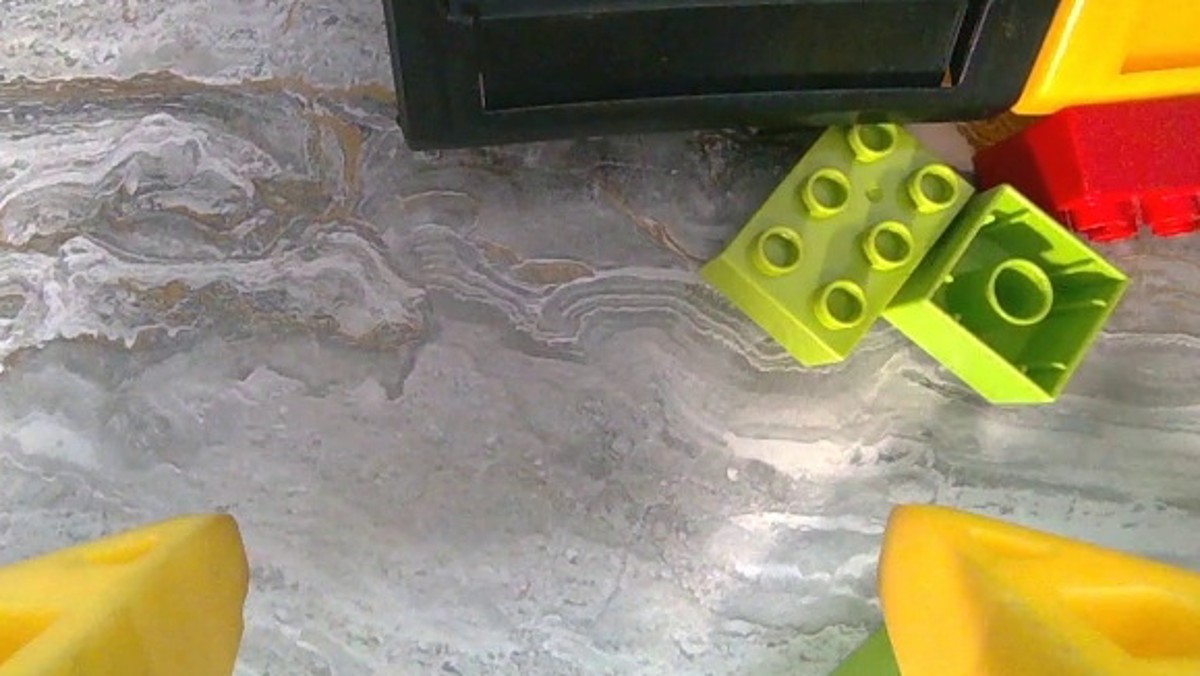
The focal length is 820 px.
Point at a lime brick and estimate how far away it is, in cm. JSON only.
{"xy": [856, 216], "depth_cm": 16.4}
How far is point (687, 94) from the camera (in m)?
0.147
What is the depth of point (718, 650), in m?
0.164
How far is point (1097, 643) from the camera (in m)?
0.060
